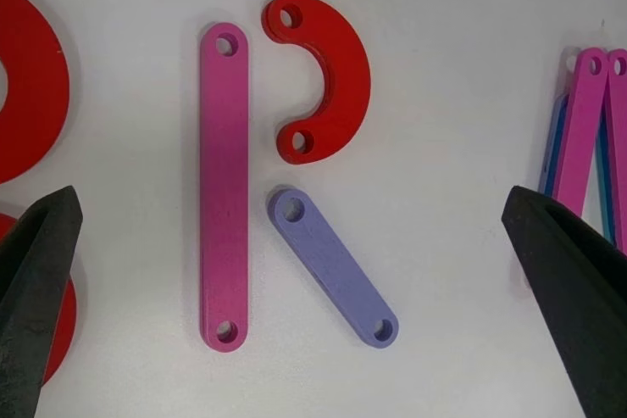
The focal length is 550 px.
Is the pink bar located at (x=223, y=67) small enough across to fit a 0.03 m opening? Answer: Yep
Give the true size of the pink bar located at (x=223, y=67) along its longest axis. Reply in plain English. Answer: Probably 0.13 m.
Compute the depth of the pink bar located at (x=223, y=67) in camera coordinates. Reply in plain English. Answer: Depth: 0.21 m.
